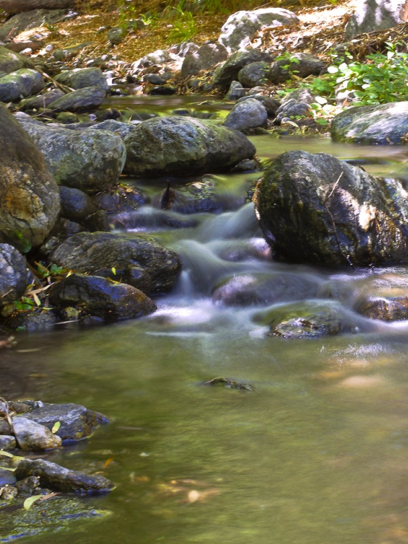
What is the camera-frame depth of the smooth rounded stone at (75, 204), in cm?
539.1
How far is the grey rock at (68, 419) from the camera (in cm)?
292.2
